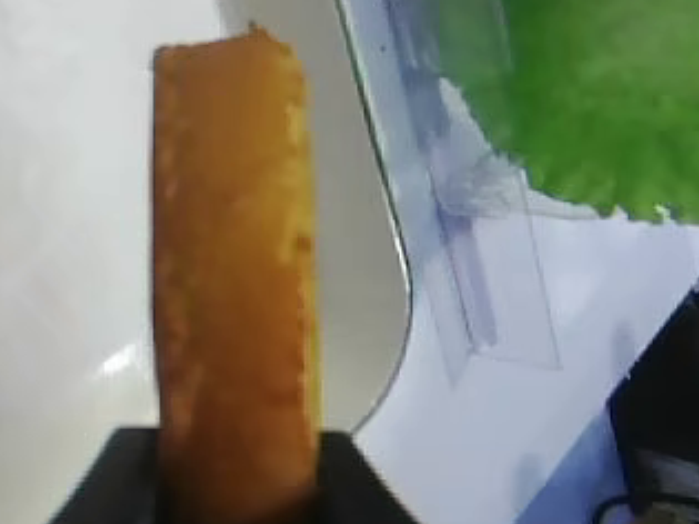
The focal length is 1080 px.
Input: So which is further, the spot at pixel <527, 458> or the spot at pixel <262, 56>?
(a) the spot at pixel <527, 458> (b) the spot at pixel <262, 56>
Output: a
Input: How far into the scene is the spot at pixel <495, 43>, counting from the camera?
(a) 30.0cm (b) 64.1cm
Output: a
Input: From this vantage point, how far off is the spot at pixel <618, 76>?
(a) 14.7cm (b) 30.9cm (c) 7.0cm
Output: b
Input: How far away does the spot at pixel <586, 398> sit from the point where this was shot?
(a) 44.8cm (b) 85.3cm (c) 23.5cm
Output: a
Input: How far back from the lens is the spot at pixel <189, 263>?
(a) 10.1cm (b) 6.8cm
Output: a
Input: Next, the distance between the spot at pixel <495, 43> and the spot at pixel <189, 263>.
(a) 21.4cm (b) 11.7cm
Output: a
